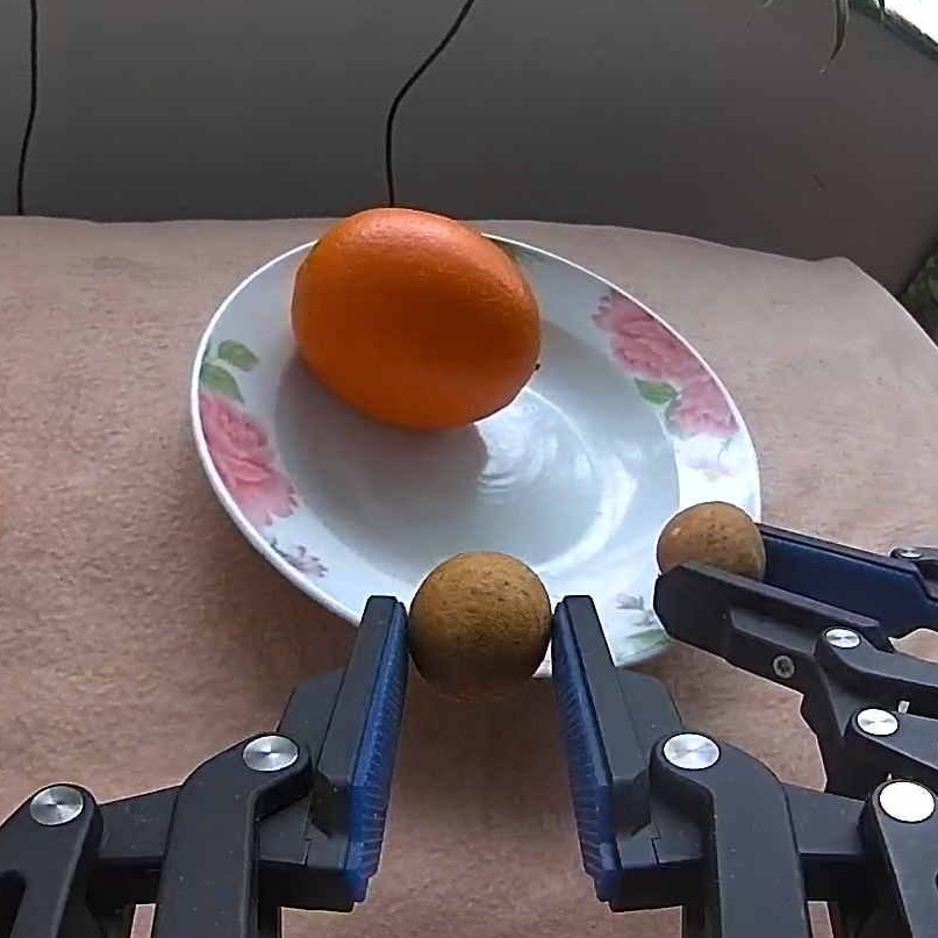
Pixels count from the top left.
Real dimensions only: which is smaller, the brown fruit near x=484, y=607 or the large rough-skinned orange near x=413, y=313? the brown fruit
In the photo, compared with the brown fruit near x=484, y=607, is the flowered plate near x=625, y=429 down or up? up
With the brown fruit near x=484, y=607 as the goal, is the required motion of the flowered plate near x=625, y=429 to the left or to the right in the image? left
